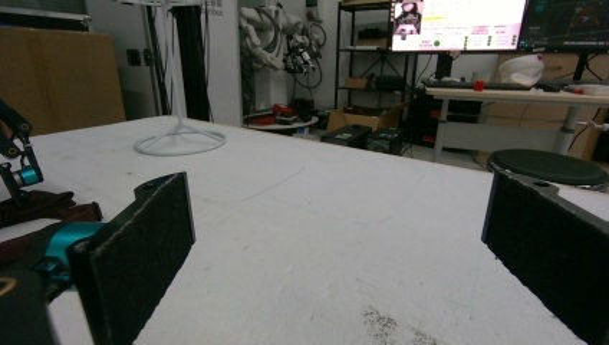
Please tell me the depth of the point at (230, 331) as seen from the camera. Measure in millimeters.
about 160 mm
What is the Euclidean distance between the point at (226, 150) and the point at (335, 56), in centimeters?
about 283.2 cm
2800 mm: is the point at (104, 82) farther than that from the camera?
no
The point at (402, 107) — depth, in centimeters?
about 273.4 cm
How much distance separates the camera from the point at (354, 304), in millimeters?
about 178 mm
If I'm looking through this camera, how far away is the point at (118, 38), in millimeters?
about 1831 mm
